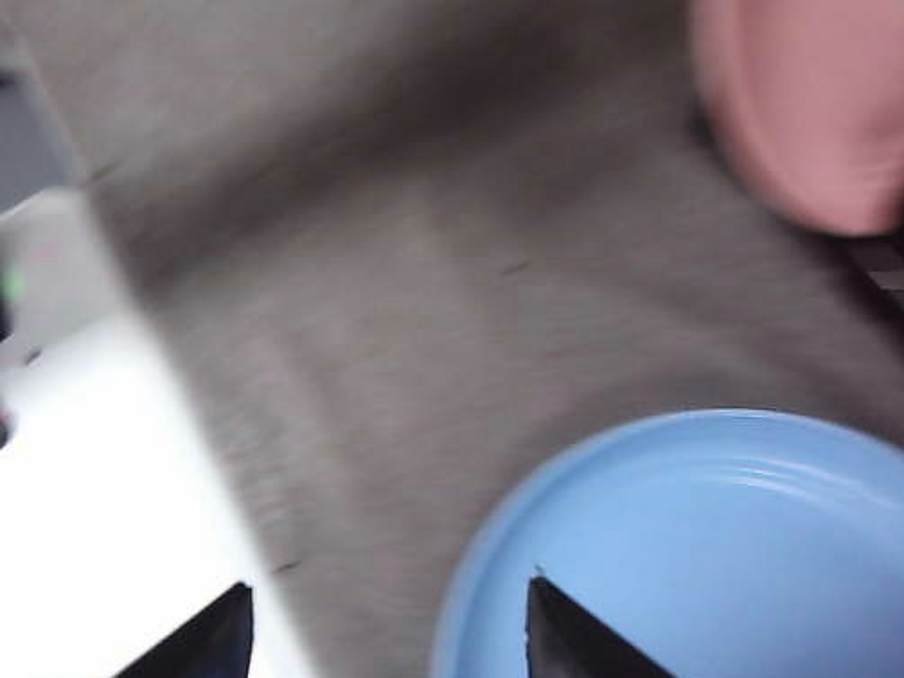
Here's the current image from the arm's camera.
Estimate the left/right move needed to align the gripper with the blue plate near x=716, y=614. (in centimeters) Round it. 12 cm to the right.
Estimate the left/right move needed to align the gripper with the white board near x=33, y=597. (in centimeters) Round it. 15 cm to the left.
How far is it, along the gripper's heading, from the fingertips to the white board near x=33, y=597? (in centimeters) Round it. 18 cm.
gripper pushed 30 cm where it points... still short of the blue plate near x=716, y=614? No.
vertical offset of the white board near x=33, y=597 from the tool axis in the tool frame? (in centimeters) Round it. 12 cm down.
